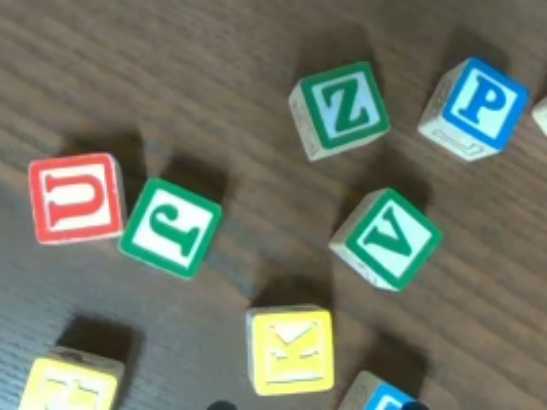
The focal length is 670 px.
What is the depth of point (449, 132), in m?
0.28
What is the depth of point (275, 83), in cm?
28.9
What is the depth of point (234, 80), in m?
0.29
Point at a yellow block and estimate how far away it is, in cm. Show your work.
Pixel: (289, 337)
Opposite edges: (251, 354), (333, 350)
Apparent size = √((333 − 251)² + (354 − 350)²) = 82 px
True size ≈ 3.1 cm
Depth = focal length × true size ÷ apparent size = 670 × 3.1 ÷ 82 = 25.3 cm
